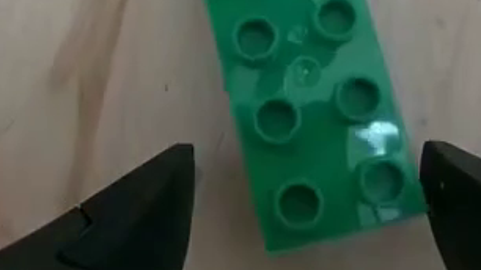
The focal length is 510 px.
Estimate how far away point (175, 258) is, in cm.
8.8
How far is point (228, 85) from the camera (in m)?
0.10
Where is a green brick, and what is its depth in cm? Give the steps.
Pixel: (334, 181)
Edges: (230, 99), (382, 60)
Size in pixels = √((382 - 230)² + (99 - 60)²) = 157 px
Actual size ≈ 3.0 cm
Distance = focal length × actual size / size in pixels = 510 × 3.0 / 157 = 9.7 cm
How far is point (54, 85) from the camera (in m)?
0.12
